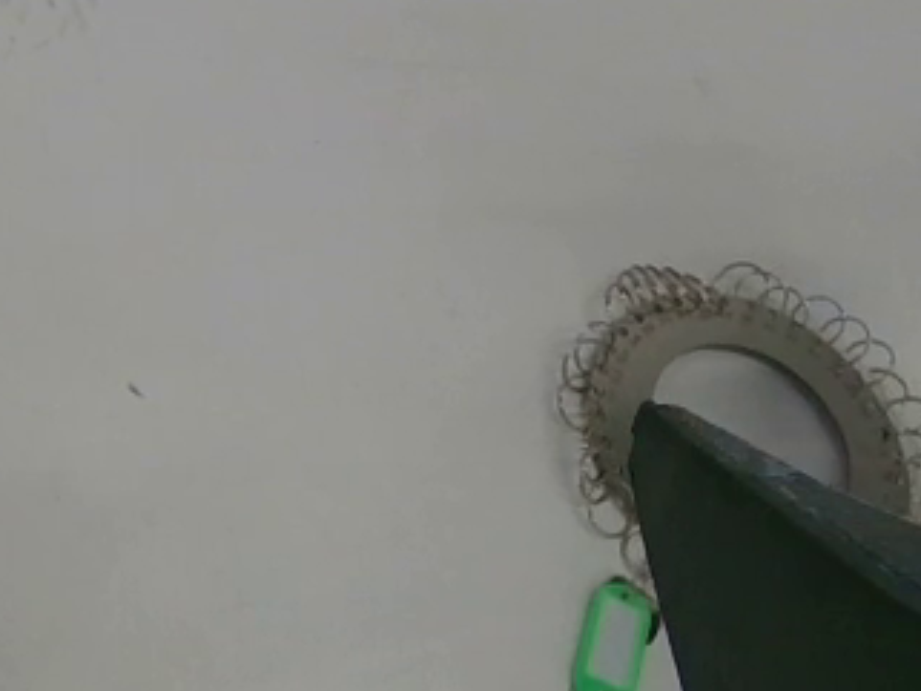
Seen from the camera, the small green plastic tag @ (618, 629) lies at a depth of 15.7 inches.
